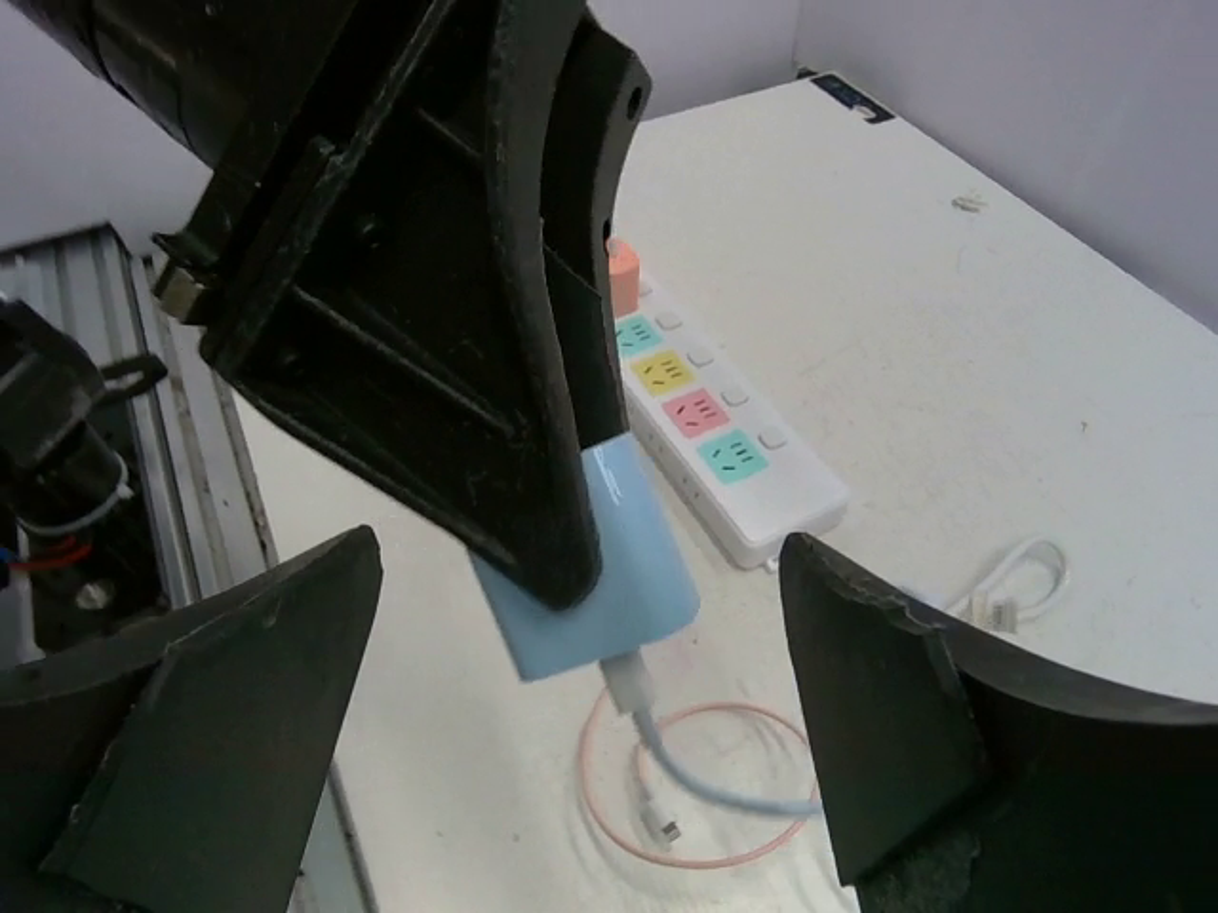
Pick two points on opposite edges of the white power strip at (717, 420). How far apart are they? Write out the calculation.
Physical size ≈ 8.4 cm
Opposite edges: (663, 470), (754, 388)
Size in the image = sqrt((754 - 663)^2 + (470 - 388)^2) = 122 px
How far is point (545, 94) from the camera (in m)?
0.13
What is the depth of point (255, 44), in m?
0.14
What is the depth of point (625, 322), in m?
0.55
